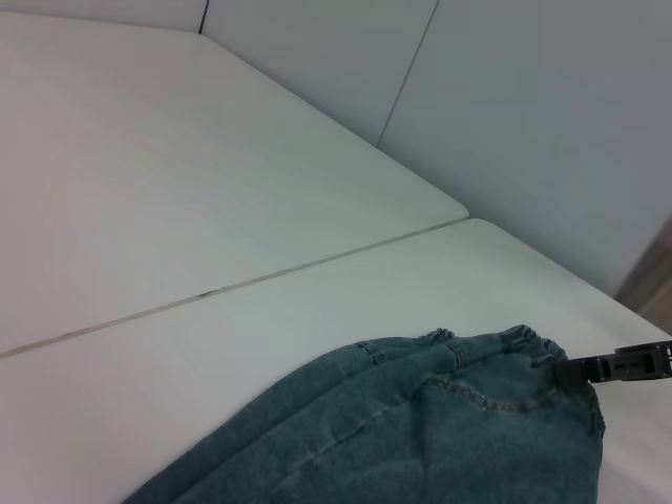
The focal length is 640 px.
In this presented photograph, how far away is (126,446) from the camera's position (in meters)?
0.347

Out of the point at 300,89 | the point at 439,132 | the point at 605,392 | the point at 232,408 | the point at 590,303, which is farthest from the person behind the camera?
the point at 300,89

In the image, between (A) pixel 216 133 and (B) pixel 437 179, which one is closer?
(A) pixel 216 133

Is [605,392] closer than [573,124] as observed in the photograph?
Yes

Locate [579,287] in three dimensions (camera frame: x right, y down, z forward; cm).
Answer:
(29.7, 3.7, 76.7)

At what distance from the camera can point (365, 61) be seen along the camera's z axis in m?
0.932

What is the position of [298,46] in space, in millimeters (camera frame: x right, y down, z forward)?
(-47, -326, 1001)

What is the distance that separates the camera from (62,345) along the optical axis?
15.43 inches

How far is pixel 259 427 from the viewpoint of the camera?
15.23 inches

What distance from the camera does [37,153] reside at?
575mm

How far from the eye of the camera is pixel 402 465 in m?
0.400

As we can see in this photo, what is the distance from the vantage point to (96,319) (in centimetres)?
42.1

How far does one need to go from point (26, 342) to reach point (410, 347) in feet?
0.893

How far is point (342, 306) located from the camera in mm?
543

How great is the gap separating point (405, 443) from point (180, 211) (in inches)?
11.60

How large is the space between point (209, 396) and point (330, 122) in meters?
0.640

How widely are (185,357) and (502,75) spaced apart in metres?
0.582
